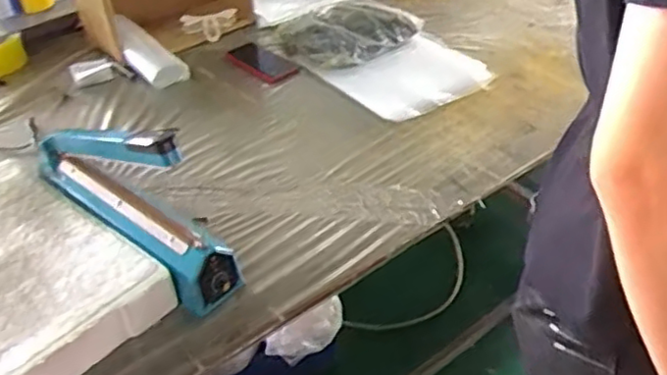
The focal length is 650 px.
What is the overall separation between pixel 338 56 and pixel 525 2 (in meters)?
0.56

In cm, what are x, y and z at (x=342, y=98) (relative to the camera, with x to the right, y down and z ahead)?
(1.8, -17.1, 125.0)

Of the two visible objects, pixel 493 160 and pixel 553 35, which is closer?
pixel 493 160

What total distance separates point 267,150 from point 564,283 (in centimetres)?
61.7

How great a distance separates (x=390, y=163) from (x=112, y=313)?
0.52 m

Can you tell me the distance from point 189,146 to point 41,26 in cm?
58.4

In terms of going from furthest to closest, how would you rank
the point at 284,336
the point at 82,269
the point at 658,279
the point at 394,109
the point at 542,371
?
the point at 284,336 > the point at 394,109 > the point at 82,269 > the point at 542,371 > the point at 658,279

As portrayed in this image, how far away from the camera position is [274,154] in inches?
44.03

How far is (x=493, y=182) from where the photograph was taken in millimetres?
1042

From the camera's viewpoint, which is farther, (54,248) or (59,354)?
(54,248)

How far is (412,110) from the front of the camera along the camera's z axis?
47.82 inches

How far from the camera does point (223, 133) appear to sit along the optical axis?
1.17m

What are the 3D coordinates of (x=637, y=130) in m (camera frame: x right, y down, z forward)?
(0.192, -0.036, 0.411)

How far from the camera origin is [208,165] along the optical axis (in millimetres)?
1092

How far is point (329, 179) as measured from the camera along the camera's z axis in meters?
1.06

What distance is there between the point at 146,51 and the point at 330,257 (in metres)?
0.70

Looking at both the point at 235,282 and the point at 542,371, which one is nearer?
the point at 542,371

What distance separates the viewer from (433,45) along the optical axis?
139.5 centimetres

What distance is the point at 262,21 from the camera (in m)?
1.50

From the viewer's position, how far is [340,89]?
4.125 feet

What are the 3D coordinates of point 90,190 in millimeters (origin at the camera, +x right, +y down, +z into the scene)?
(-344, 5, 920)

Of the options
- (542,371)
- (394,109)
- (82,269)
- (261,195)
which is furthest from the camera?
(394,109)

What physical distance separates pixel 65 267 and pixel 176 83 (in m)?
0.57
